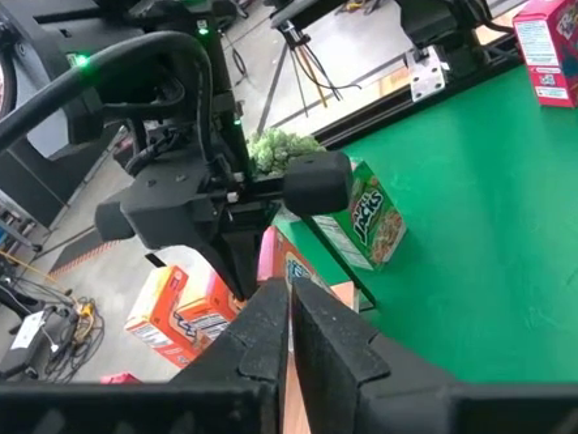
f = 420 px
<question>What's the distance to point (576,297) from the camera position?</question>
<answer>36.5 centimeters.</answer>
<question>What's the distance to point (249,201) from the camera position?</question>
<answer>29.1 centimeters.</answer>
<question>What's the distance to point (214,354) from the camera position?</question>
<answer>6.4 centimeters.</answer>
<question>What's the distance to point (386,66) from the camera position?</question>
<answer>286.2 centimeters.</answer>
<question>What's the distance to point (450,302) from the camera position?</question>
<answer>42.4 centimeters.</answer>
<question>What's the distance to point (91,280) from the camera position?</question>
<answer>327.2 centimeters.</answer>
